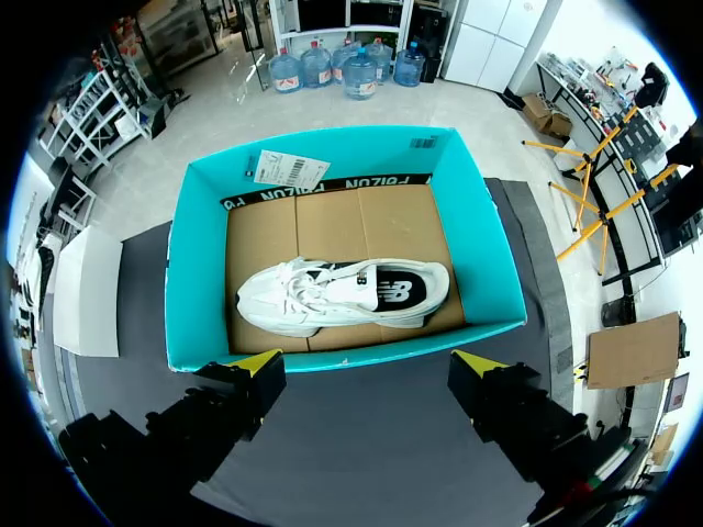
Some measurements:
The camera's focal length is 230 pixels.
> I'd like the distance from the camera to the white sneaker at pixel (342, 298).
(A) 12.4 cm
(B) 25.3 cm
B
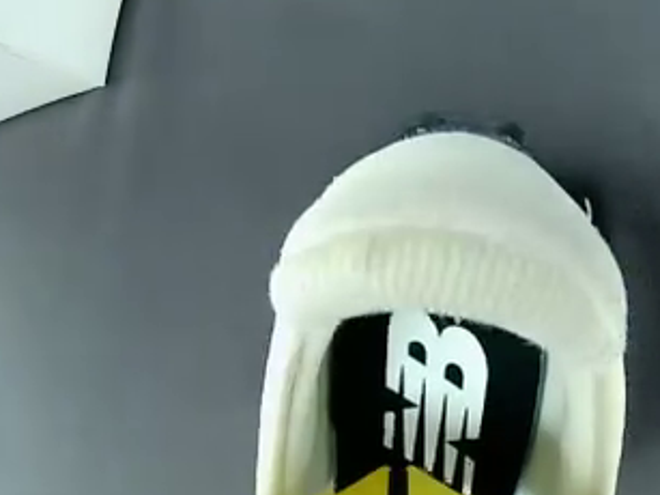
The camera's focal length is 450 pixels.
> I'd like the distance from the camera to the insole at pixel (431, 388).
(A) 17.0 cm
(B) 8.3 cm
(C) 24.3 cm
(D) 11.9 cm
D
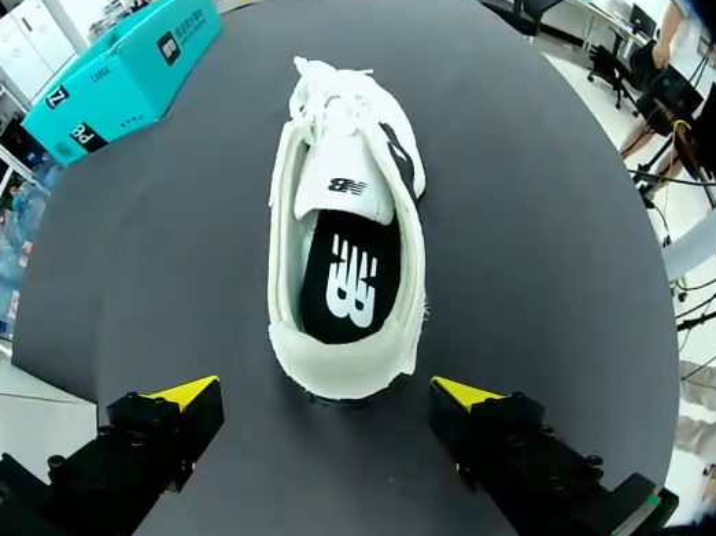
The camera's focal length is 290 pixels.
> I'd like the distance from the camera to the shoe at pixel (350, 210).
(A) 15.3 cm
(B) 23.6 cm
A
